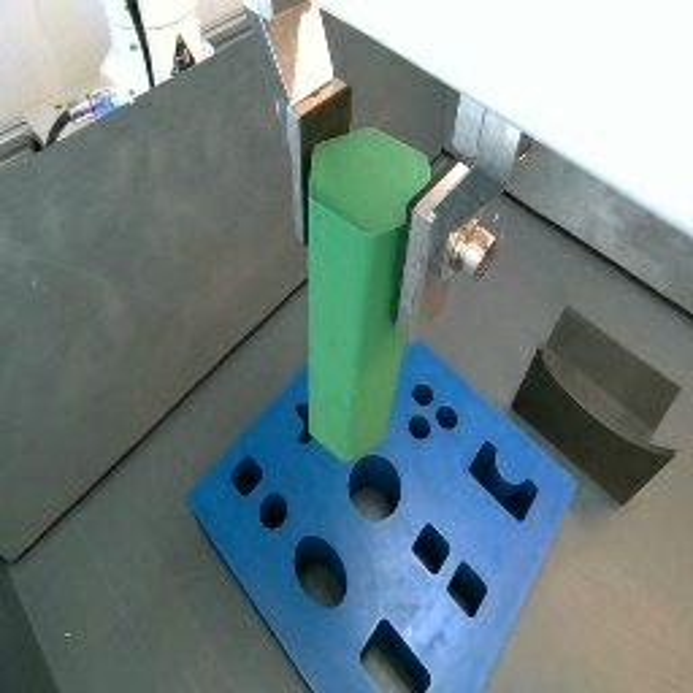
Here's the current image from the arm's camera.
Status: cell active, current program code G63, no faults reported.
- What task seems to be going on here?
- Inserting a peg into a shaped hole
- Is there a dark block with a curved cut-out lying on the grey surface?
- Yes, to the right of the blue board.
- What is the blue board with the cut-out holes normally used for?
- It is normally used for fitting pieces into holes that match their shapes.
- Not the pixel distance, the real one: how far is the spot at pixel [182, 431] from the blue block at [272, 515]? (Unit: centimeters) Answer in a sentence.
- A straight line from the spot at pixel [182, 431] to the blue block at [272, 515] would be 12.6 cm long.
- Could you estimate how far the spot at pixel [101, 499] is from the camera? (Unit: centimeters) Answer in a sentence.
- The distance from the camera to the spot at pixel [101, 499] is 38.6 cm.
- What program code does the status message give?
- The status message gives the program code as G63.
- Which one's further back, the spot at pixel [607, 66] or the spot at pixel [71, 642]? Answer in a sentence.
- Between the spot at pixel [607, 66] and the spot at pixel [71, 642], the one lying at greater depth is the spot at pixel [71, 642].
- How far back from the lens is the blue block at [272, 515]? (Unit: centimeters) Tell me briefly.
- The blue block at [272, 515] sits 35.6 cm from the camera.
